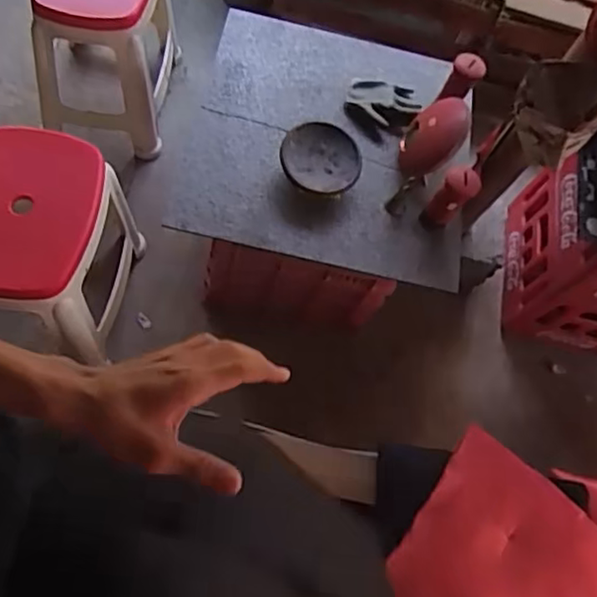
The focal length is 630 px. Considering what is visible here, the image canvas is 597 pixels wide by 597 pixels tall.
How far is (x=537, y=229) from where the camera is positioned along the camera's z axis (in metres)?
1.520

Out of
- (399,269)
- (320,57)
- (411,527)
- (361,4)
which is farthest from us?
(361,4)

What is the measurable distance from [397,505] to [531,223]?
823mm

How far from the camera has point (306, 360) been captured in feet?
5.390

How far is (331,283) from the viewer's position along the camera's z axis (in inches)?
50.97

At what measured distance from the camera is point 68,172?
108.0 cm

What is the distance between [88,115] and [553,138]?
1.007 m

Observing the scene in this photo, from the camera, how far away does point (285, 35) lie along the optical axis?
1332 mm

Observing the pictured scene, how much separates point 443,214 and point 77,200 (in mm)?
670

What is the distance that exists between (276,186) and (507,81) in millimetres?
829

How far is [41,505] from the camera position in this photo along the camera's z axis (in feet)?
1.656

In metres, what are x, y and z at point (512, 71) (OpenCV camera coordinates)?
(0.560, -0.599, 1.643)

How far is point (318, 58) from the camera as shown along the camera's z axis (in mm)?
1333

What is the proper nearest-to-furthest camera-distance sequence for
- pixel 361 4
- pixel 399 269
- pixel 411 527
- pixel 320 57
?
pixel 411 527, pixel 399 269, pixel 320 57, pixel 361 4

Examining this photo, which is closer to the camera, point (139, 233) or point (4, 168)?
point (4, 168)

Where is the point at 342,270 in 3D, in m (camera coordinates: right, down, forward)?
(0.084, -0.055, 1.221)

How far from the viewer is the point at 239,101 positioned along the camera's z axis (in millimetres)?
1265

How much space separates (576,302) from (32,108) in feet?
4.554

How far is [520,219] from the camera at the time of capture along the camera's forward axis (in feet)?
5.254

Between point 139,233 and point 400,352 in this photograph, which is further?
point 400,352

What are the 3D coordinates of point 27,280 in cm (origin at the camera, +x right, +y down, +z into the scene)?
(-44.2, -2.9, 99.6)

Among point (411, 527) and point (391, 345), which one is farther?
point (391, 345)

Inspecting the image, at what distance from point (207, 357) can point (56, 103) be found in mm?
1180
